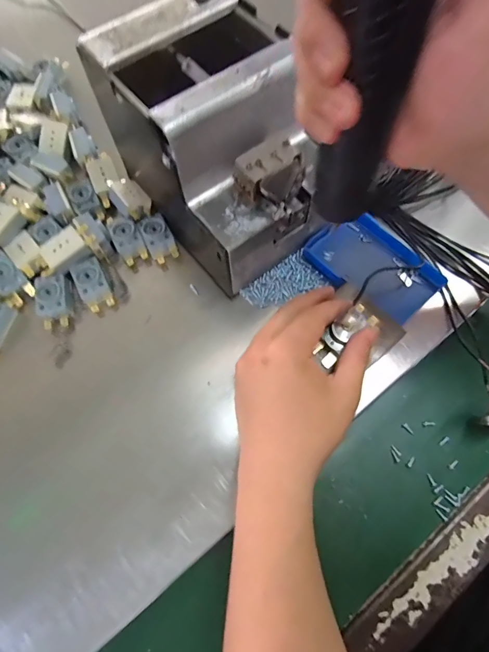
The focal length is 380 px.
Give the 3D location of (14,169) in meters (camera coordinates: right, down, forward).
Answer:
(-0.235, -0.160, 0.391)

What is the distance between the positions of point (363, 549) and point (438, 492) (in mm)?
76

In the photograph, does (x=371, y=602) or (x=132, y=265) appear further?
(x=132, y=265)

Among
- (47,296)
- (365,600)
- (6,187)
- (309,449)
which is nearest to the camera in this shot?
(309,449)

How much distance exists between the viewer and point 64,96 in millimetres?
426

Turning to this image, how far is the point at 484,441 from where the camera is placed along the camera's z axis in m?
0.322

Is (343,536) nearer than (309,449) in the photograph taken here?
No

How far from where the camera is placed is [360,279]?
1.174ft

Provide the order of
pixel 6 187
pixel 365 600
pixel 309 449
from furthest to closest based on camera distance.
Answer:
pixel 6 187
pixel 365 600
pixel 309 449

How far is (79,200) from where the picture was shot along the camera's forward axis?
0.381 m

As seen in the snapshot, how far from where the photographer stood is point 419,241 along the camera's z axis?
0.364 m

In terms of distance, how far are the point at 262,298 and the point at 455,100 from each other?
0.222 metres

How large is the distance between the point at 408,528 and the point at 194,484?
17.2cm

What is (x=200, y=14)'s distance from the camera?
0.935ft

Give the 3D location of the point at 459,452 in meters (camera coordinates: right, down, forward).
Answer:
(0.180, 0.106, 0.320)

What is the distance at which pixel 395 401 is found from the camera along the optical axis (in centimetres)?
33.5

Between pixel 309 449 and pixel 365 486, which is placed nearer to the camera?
pixel 309 449

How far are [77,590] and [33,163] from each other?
38.6 cm

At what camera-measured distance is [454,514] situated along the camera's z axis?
299 mm

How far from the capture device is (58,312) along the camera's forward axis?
1.111 ft

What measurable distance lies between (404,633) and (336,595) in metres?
0.050

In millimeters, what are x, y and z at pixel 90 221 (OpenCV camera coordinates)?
(-145, -99, 362)

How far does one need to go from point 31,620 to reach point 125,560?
0.073 m
